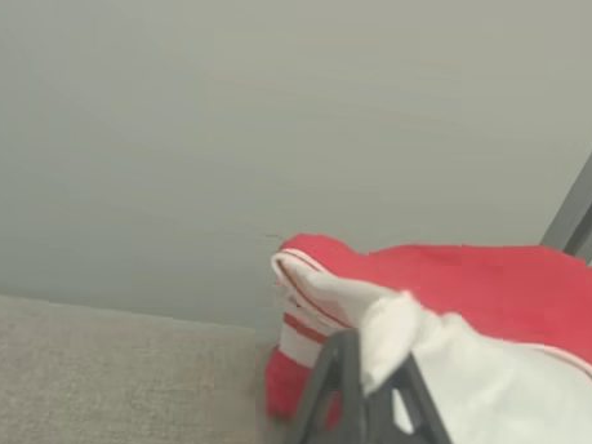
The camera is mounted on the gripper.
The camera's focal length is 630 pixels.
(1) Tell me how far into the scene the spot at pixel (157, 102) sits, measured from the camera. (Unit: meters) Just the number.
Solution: 0.399
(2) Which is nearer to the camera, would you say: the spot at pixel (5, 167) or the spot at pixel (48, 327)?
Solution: spot at pixel (48, 327)
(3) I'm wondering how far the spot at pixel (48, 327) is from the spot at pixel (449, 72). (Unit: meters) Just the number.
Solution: 0.271
